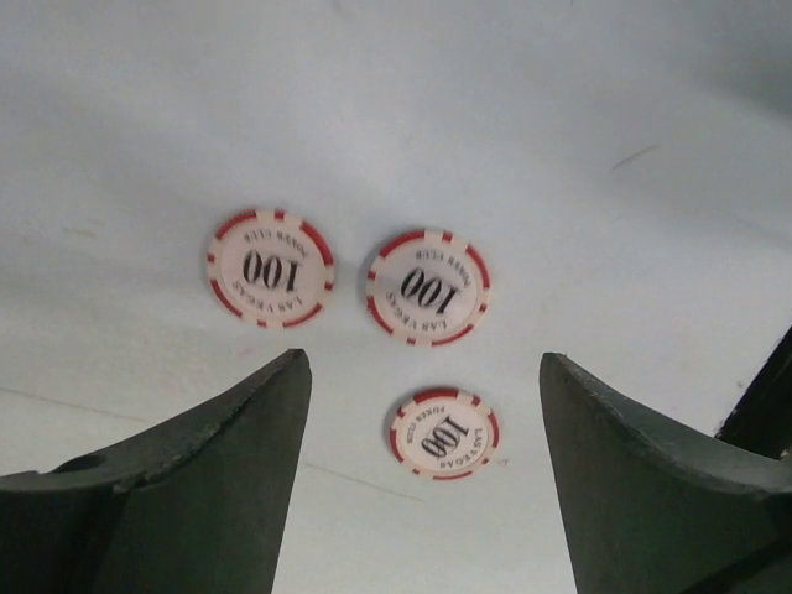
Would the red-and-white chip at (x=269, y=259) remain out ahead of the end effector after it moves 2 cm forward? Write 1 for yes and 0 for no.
1
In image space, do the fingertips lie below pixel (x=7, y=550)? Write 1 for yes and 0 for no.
0
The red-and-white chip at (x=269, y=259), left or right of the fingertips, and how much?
4.8 cm to the left
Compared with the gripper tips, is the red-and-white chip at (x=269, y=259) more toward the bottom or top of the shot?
top
